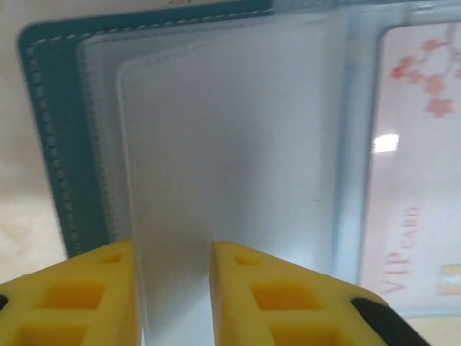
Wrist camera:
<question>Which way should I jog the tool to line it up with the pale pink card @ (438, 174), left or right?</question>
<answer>Right</answer>
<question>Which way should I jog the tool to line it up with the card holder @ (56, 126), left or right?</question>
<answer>Left</answer>
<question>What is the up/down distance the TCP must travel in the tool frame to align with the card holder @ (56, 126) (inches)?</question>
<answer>1.0 inches up</answer>
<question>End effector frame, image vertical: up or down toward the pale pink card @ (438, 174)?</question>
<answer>Up</answer>
